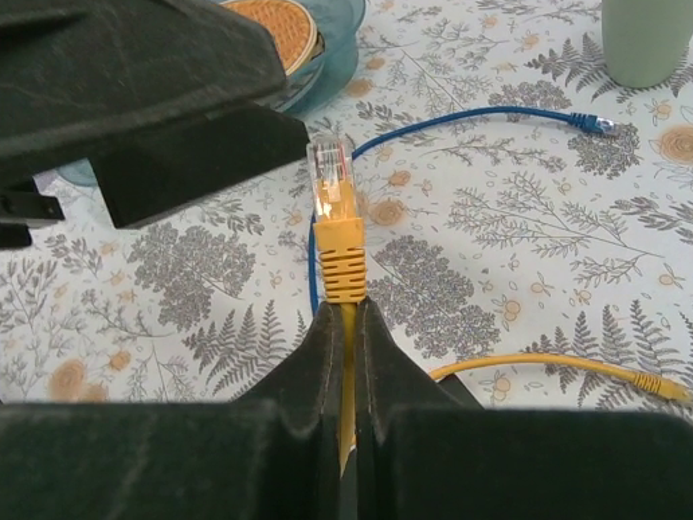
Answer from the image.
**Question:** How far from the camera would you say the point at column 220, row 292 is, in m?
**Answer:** Somewhere near 0.485 m.

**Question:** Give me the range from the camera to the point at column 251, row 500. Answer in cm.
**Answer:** Maybe 3.4 cm.

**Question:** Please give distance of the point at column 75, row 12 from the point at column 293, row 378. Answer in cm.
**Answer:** That's roughly 7.2 cm.

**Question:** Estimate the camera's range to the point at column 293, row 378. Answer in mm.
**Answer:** About 91 mm.

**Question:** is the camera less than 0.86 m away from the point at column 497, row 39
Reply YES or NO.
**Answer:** YES

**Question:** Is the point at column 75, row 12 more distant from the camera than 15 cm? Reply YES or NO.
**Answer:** NO

